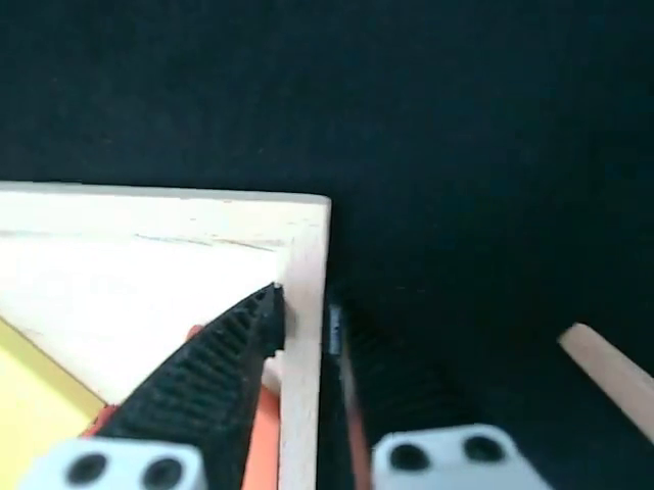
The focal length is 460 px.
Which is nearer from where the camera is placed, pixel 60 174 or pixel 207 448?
pixel 207 448

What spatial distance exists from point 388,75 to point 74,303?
0.10m

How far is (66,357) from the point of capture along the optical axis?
13.4 cm

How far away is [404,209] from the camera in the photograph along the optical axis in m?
0.12

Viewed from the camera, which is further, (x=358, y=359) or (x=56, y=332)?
(x=56, y=332)

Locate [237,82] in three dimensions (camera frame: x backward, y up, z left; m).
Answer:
(-0.109, 0.037, 0.020)

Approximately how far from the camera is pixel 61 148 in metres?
0.11

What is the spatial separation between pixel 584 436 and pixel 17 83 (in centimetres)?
17.9

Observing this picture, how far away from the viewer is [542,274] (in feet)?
0.40

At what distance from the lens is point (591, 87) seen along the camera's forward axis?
107 mm

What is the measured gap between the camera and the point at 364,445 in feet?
0.27

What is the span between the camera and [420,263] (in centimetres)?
12.1

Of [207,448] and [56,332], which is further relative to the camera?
[56,332]

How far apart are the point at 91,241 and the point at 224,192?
0.04 m

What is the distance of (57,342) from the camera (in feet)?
0.43

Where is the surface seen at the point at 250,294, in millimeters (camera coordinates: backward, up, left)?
(-121, -15, 18)

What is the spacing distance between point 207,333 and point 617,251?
0.10m
